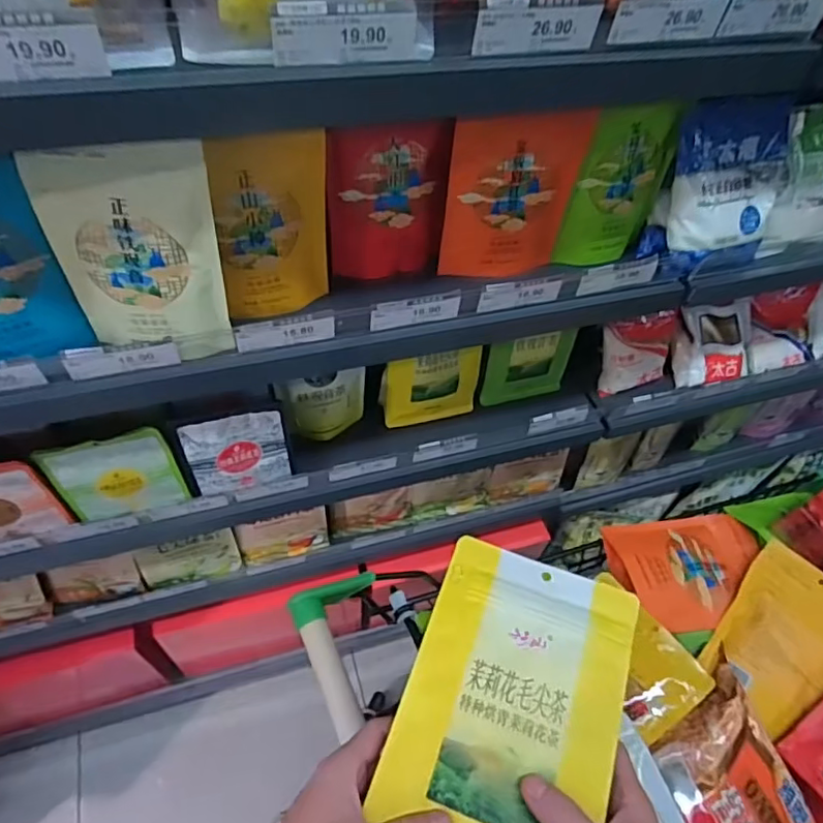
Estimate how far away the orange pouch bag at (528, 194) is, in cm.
65.6
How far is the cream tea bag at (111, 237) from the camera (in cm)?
53.4
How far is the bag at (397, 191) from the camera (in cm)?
65.2
